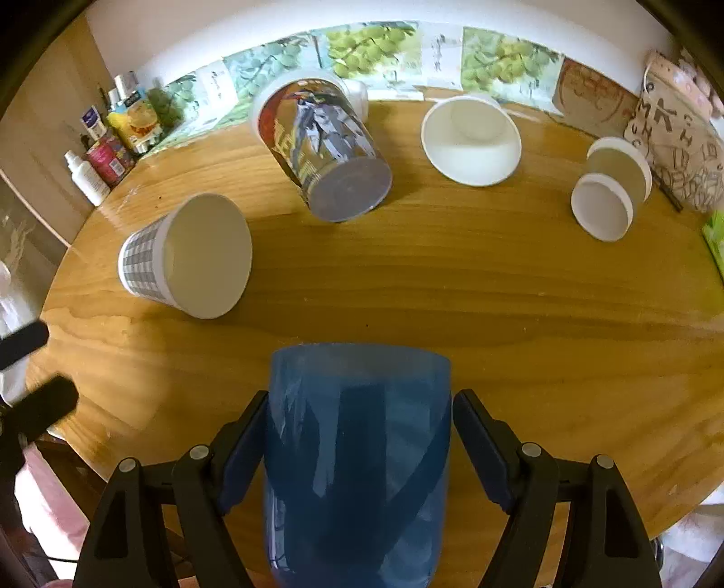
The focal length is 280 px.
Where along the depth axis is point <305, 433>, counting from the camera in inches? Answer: 3.0 inches
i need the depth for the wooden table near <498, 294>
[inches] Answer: 5.9 inches
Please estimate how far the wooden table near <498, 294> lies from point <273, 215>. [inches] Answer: 6.5 inches
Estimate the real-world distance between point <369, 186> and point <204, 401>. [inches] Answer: 6.4 inches
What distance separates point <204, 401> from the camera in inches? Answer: 5.5 inches
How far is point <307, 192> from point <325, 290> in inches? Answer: 2.3 inches
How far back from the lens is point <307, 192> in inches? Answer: 5.6 inches
